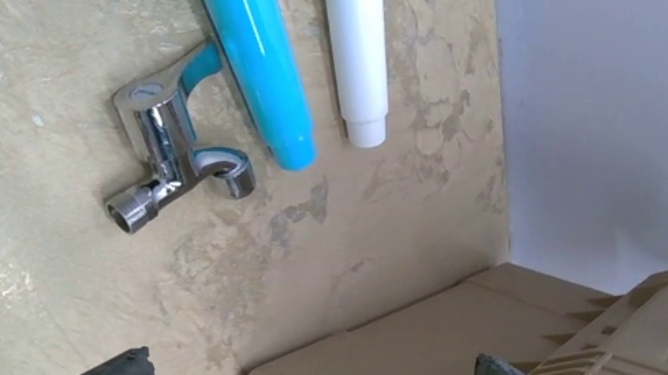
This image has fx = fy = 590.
If this image were shown on a transparent display and viewed from its back, is the white microphone at x=354, y=30 to the left or right of the chrome tap?
A: right
B: left
=> B
If y grows downward from the top of the photo, does the chrome tap have a bigger y than the blue microphone at x=249, y=57?
A: yes
B: no
=> A
If the photo were cut vertically halfway between the chrome tap and the white microphone at x=354, y=30, would the chrome tap be on the left or right piece?
A: left
B: right
=> A
